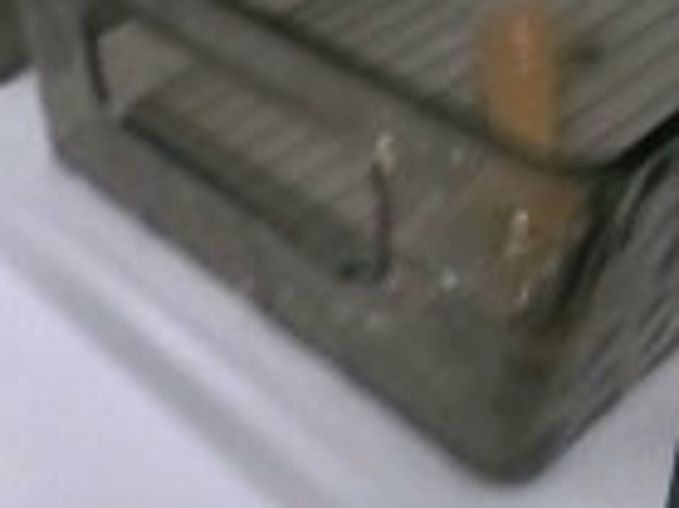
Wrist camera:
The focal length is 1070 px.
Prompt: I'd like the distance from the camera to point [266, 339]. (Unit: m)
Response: The range from the camera to point [266, 339] is 0.23 m.

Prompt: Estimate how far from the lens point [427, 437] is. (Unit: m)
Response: In this image, the depth of point [427, 437] is roughly 0.21 m.

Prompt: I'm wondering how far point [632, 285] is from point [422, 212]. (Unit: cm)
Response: In the real scene, point [422, 212] and point [632, 285] are separated by 4 cm, point to point.

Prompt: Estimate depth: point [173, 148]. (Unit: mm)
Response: Point [173, 148] has a depth from the camera of 224 mm.

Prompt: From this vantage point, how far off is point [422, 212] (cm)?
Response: From the lens, point [422, 212] is about 17 cm away.

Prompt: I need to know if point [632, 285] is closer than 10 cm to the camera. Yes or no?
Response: no

